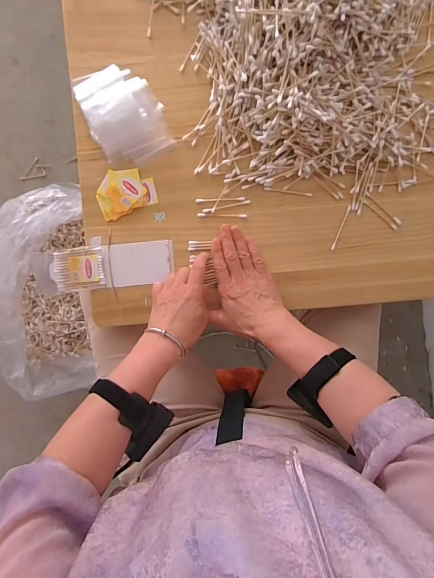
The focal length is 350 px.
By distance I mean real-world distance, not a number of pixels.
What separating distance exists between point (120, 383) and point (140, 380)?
23 mm

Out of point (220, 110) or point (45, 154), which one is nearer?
point (220, 110)

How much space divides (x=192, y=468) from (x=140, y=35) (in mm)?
557

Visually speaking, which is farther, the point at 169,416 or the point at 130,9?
the point at 130,9

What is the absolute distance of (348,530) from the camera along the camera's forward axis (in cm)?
22.7

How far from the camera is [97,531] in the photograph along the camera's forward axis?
0.923 feet

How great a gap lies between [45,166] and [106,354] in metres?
0.705

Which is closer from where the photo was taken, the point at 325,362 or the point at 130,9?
the point at 325,362

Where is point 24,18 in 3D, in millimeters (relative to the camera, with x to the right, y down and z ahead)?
(-523, -735, 950)

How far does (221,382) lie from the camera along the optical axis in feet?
1.875

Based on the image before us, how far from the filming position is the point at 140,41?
0.497 metres

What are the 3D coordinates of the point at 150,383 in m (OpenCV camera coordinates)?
(-0.078, 0.111, 0.408)

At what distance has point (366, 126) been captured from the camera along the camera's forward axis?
0.477 metres

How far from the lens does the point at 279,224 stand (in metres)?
0.503

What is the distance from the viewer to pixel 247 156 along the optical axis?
493mm

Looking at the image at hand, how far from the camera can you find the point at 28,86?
0.999 metres

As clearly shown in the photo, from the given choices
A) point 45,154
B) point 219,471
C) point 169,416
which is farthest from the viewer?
point 45,154

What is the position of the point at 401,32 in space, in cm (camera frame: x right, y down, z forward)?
(25.3, -35.1, 47.8)

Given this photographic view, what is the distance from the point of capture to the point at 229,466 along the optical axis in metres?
0.287

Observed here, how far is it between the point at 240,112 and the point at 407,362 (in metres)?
0.738

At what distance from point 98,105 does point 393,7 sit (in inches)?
16.63

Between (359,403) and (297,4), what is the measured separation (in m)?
0.478

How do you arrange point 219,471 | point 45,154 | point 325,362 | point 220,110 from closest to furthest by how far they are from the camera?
point 219,471, point 325,362, point 220,110, point 45,154
